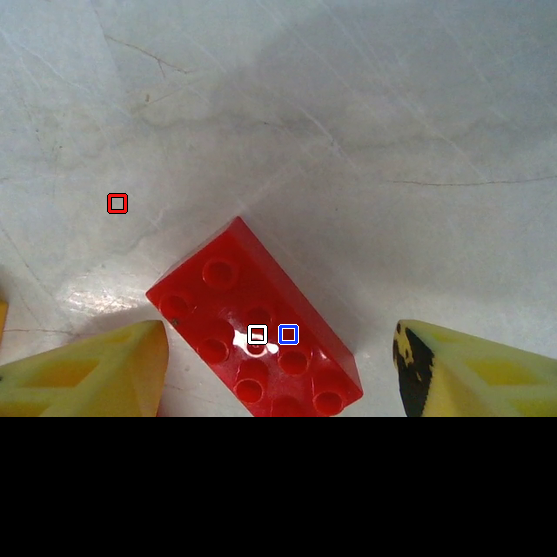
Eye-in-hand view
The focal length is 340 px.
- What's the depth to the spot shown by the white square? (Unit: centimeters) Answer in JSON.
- {"answer_cm": 9.5}
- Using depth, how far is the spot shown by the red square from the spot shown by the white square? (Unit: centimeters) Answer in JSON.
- {"answer_cm": 6.2}
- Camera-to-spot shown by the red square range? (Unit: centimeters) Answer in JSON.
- {"answer_cm": 11.2}
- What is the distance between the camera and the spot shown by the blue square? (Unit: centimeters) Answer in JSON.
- {"answer_cm": 9.5}
